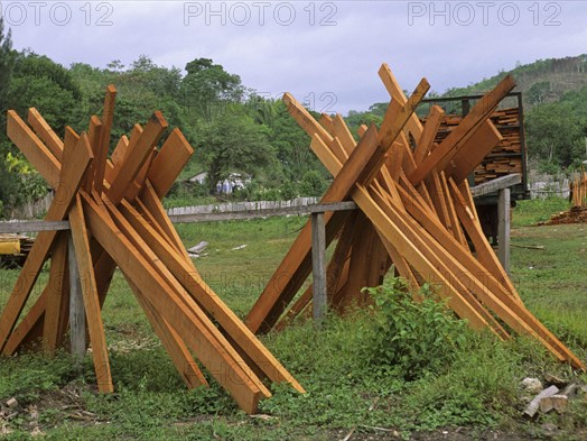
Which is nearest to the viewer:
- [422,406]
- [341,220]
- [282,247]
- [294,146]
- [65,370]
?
[422,406]

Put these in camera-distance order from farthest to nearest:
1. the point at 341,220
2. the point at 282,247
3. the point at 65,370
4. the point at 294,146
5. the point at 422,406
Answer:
the point at 294,146 > the point at 282,247 > the point at 341,220 > the point at 65,370 > the point at 422,406

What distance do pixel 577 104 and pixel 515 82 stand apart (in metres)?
69.2

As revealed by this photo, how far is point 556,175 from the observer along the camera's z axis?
37.8 meters

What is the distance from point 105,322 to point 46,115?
113ft

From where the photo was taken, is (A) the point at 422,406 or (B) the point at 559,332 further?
(B) the point at 559,332

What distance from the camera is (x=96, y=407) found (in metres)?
5.20

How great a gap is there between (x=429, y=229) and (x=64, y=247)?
3421 mm

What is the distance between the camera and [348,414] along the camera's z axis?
4703 mm

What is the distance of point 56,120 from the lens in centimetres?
4166

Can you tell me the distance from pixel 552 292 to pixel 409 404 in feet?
18.3

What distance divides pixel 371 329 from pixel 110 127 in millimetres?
2641

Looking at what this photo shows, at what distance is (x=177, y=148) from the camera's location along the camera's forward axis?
6156mm

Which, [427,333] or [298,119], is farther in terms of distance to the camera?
[298,119]

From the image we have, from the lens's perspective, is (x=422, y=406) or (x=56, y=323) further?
(x=56, y=323)

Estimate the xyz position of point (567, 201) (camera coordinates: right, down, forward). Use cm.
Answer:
(1103, -77, 2992)

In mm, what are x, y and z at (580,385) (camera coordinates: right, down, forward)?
(1894, 1085, 4898)

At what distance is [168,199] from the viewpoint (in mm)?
34719

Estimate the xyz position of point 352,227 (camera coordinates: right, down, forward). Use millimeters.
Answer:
(590, 67, 7453)

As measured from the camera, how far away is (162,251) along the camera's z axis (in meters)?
5.98

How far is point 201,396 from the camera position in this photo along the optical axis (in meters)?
5.28

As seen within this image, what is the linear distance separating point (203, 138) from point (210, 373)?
118 ft

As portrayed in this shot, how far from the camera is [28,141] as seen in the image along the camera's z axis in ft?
21.4
